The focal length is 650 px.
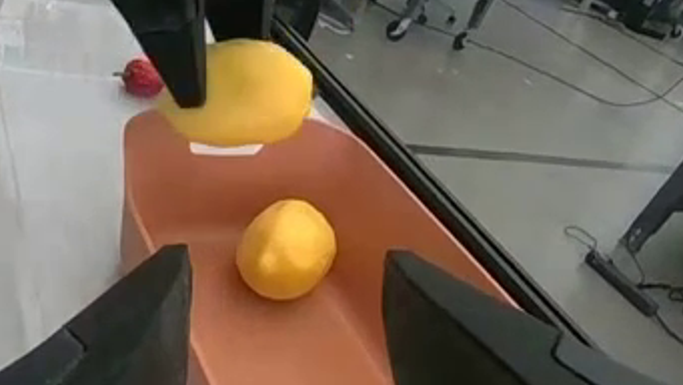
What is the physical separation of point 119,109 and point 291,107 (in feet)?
0.741

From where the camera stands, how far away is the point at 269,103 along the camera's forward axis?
0.276 m

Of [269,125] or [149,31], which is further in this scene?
[269,125]

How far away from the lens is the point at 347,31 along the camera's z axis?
379.5 centimetres

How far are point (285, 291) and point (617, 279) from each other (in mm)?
2440

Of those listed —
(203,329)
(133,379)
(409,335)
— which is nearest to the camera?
(133,379)

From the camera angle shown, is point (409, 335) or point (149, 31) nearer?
point (409, 335)

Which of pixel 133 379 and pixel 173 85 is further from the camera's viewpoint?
pixel 173 85

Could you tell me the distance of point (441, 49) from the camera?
13.782ft

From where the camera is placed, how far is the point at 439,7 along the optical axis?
4.492m

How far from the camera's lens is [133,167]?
1.018ft

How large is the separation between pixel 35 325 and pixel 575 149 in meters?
3.582

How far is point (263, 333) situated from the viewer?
0.334 m

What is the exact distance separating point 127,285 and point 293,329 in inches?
10.48

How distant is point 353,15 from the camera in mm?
4100

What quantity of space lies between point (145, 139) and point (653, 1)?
19.001 feet

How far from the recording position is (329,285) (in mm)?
376

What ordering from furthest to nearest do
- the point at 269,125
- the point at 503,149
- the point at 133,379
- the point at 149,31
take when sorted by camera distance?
the point at 503,149
the point at 269,125
the point at 149,31
the point at 133,379

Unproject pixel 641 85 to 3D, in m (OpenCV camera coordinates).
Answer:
(2.124, -0.785, 5.063)

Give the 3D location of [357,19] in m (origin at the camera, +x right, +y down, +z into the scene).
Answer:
(0.084, -1.083, 4.065)

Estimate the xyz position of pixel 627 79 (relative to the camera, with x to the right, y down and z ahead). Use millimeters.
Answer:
(2108, -862, 5254)

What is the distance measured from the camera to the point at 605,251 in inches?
107.53

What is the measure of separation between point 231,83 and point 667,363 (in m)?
2.307
